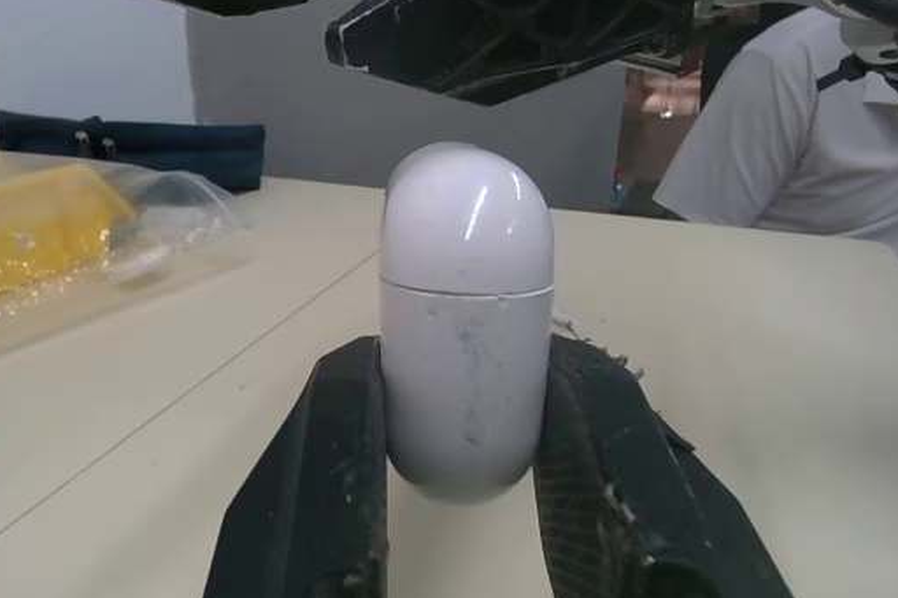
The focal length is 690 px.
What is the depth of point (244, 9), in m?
0.149
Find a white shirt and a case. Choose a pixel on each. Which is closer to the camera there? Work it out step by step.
White shirt: at (786, 142), depth ≈ 86.1 cm
Case: at (467, 314), depth ≈ 7.7 cm
Depths: 7.7 < 86.1
Answer: case
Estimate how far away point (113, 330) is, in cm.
41.3
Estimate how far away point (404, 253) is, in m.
0.080
